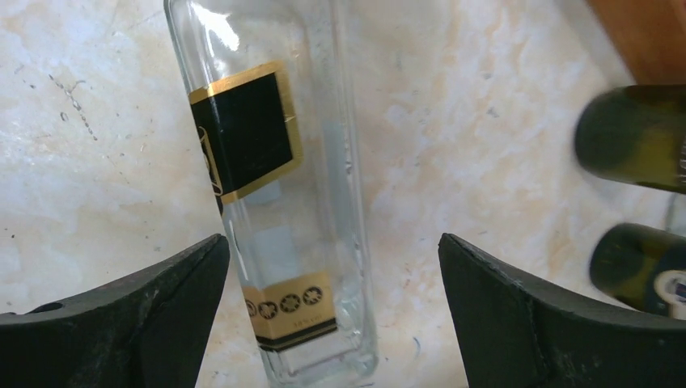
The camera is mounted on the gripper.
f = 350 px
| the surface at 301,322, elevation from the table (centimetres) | 6 |
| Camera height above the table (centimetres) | 20 |
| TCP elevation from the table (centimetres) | 7 |
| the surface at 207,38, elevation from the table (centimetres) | 6 |
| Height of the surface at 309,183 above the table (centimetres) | 6 |
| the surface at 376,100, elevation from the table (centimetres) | 0 |
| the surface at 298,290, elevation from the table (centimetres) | 6 |
